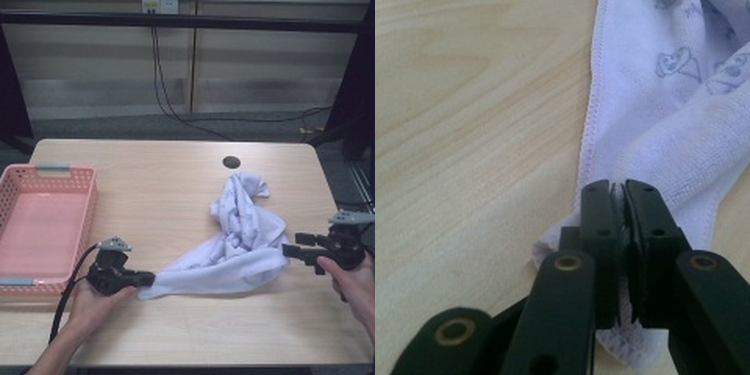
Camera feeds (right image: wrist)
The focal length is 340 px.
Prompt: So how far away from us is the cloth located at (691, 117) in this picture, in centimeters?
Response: ~13.9 centimeters

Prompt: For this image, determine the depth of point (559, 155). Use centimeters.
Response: ~12.9 centimeters

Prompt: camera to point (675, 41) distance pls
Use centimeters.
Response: ~17.6 centimeters

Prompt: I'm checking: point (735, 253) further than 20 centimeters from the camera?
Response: no

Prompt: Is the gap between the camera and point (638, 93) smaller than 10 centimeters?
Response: no

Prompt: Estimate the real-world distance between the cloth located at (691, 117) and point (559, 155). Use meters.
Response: ~0.058 meters

